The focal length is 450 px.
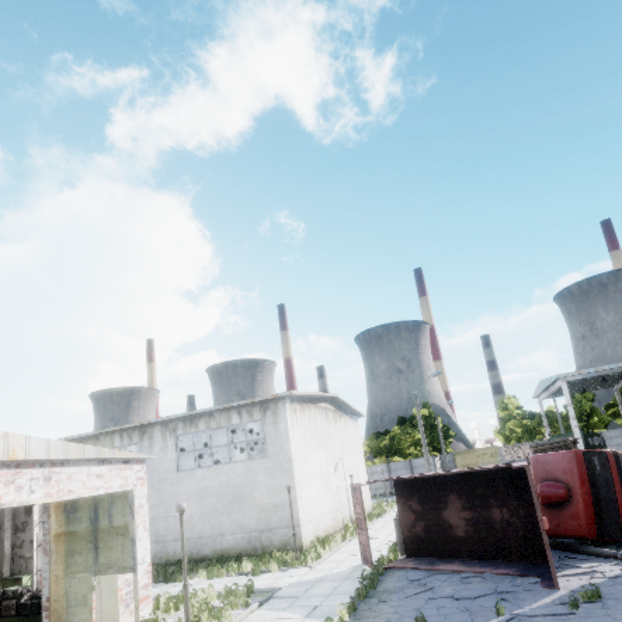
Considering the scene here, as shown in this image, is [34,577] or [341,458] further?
[341,458]

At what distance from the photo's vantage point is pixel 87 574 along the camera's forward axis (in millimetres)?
9837

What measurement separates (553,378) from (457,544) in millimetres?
23069

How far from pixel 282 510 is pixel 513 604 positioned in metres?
14.0

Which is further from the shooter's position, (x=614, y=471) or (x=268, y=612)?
(x=614, y=471)

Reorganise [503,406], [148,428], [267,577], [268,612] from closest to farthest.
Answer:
[268,612], [267,577], [148,428], [503,406]

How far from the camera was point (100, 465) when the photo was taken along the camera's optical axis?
12689mm

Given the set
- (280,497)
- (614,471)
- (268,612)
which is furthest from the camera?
(280,497)

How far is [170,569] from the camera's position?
2225 cm

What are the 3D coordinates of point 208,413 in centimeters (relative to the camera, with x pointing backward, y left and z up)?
(-2512, 579, -598)

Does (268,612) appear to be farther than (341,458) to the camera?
No

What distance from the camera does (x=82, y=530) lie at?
33.6 feet

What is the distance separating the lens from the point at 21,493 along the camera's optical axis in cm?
1033

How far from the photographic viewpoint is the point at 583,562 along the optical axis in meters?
12.4

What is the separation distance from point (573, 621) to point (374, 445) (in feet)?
163

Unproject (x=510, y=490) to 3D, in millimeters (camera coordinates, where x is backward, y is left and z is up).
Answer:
(-13738, -6454, -5875)

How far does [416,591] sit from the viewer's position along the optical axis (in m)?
12.1

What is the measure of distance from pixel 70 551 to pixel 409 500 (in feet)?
37.9

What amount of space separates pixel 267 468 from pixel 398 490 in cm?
839

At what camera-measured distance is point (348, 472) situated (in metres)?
31.8

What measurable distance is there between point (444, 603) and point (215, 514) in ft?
50.9

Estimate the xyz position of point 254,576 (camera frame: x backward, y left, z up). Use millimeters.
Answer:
(-17420, 2317, -11024)

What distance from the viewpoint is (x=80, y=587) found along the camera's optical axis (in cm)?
983
